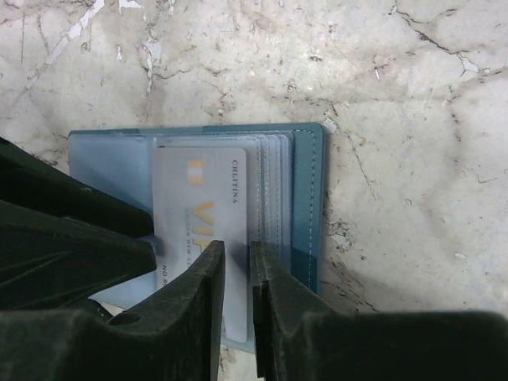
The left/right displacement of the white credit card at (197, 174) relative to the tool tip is 1.9 cm left.
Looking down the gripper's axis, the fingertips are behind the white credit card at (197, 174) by 3.4 cm.
